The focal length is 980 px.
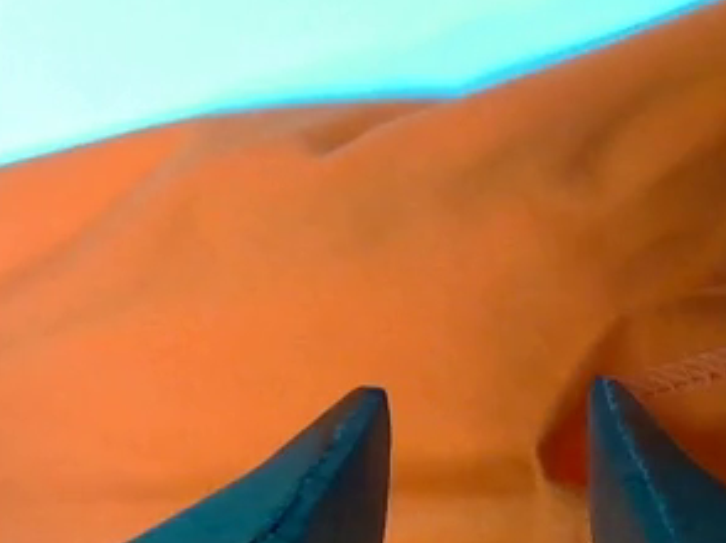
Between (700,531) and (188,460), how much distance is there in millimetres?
191

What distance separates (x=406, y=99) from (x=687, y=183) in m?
0.058

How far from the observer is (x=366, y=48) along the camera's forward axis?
197mm

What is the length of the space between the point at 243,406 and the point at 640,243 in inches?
4.40

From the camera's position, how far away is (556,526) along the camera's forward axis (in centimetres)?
18.7

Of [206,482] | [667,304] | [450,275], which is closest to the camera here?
[667,304]

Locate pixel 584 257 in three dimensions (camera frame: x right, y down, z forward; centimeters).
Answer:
(4.1, -0.3, 17.9)

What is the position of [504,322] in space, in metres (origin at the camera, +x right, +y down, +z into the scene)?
(0.029, 0.010, 0.194)

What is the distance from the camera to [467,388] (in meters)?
0.204

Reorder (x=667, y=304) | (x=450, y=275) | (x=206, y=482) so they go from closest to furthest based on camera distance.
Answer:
(x=667, y=304) → (x=450, y=275) → (x=206, y=482)

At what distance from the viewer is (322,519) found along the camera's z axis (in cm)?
9.5

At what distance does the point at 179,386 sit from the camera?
25.1 cm

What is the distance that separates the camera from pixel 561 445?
0.620 ft

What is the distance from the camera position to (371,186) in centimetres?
19.1

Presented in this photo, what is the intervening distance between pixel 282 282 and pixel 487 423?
55mm

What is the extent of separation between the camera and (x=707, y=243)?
0.161 m

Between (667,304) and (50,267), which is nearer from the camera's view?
(667,304)

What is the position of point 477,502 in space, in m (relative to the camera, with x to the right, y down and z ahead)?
(0.025, 0.050, 0.209)

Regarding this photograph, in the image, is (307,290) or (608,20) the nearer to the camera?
(608,20)

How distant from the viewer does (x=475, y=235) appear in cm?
18.9

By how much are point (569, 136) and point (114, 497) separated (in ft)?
0.574

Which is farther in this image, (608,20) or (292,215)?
(292,215)

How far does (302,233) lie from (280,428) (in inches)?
2.13
